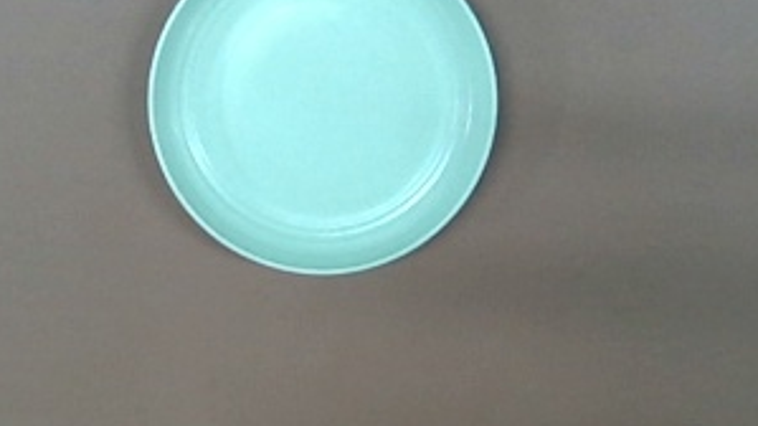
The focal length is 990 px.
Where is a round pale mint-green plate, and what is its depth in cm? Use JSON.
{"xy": [323, 72], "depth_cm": 58.0}
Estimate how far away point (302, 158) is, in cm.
59.1
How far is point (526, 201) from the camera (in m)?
0.598
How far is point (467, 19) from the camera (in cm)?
55.1
